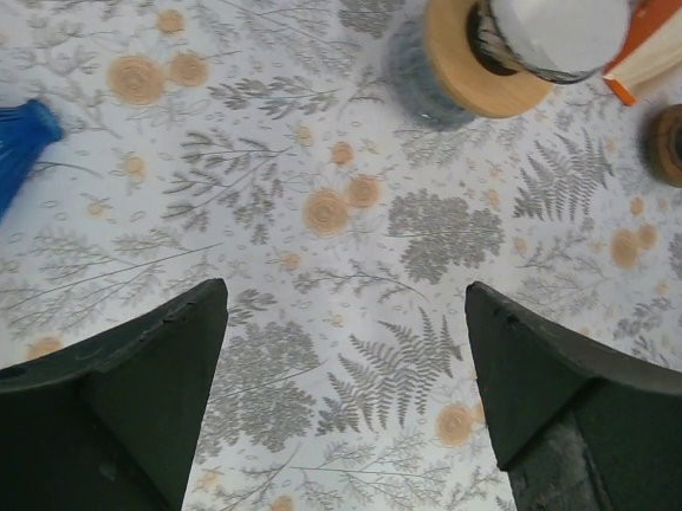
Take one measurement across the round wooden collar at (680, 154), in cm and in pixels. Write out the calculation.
True span ≈ 9.8 cm
Opposite edges: (680, 104), (680, 186)
Apparent span = 186 − 104 = 82 px
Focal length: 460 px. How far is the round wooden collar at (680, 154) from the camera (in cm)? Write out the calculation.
Distance = focal length × true span ÷ apparent span = 460 × 9.8 ÷ 82 = 55.0 cm
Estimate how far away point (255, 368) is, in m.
0.375
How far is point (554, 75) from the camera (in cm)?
28.9
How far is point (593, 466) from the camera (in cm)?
7.1
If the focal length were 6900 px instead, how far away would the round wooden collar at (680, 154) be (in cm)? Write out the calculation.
Distance = focal length × true span ÷ apparent span = 6900 × 9.8 ÷ 82 = 824.6 cm
